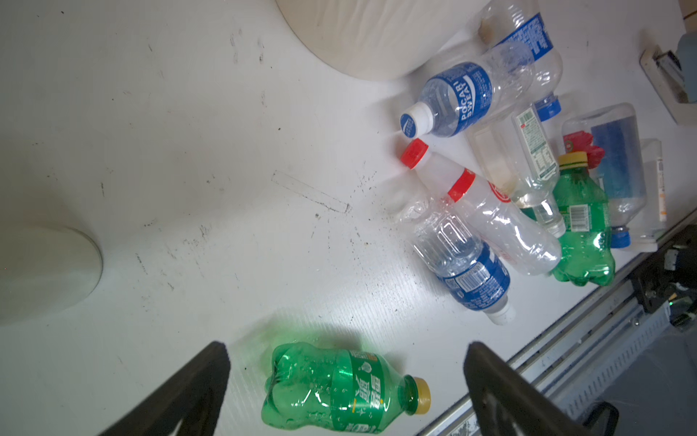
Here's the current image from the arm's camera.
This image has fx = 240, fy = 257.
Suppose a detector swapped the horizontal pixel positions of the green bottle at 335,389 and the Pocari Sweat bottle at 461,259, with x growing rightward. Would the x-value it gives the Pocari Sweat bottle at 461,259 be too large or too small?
too small
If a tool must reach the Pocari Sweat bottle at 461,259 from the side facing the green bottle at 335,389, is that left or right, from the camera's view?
left
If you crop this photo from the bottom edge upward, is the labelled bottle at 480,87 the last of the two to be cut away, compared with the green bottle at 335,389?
yes
